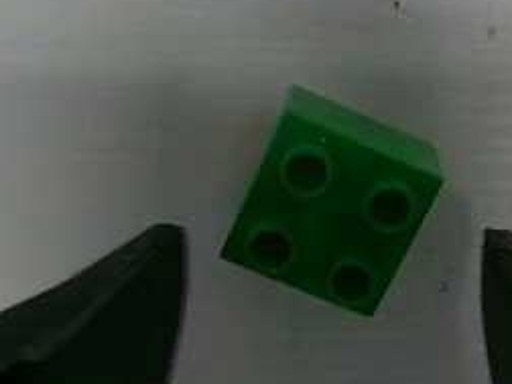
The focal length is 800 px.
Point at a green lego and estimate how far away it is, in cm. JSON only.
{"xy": [344, 189], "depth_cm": 14.1}
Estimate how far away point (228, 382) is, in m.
0.178
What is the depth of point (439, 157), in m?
0.161
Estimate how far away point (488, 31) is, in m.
0.154
